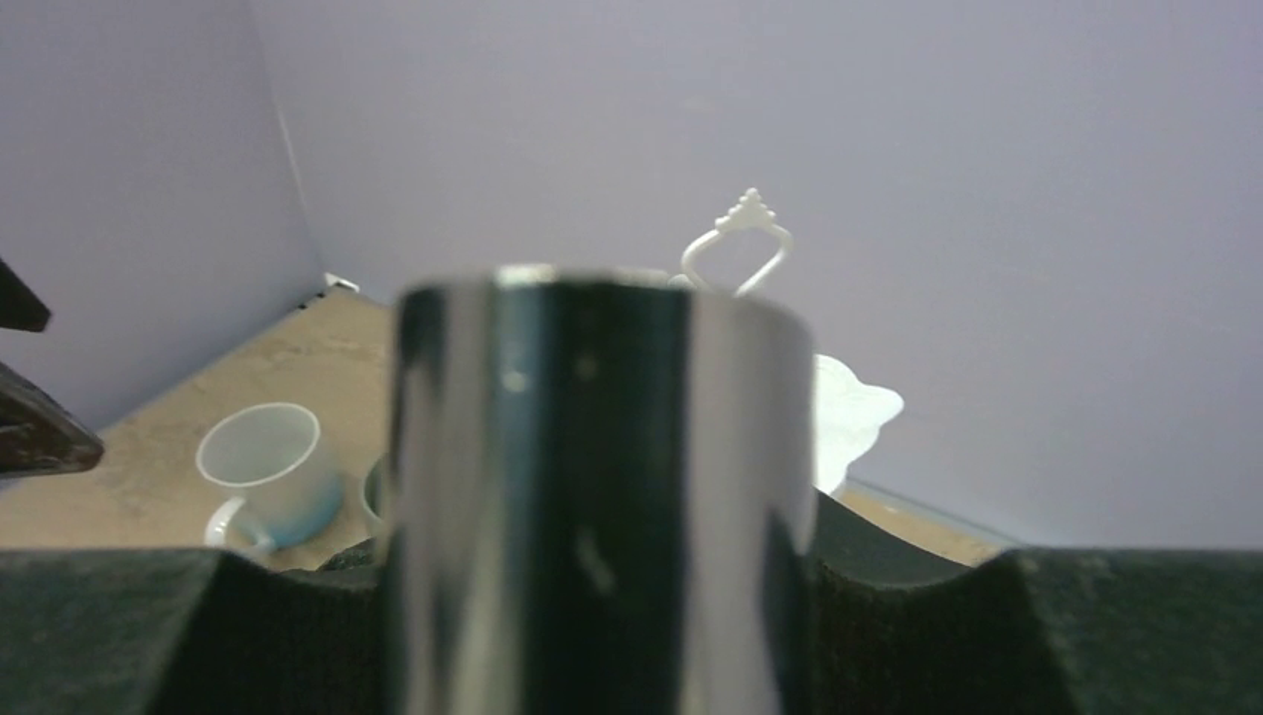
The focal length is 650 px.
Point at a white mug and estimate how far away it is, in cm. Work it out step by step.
Location: (265, 458)
Opposite edges: (235, 414), (287, 545)
Size in the image = √((287 − 235)² + (545 − 414)²) = 141 px
Actual size ≈ 11.5 cm
Depth = focal length × actual size ÷ size in the image = 650 × 11.5 ÷ 141 = 53.0 cm
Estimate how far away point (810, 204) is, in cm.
51.4
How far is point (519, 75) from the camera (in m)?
0.566
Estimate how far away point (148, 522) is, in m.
0.541
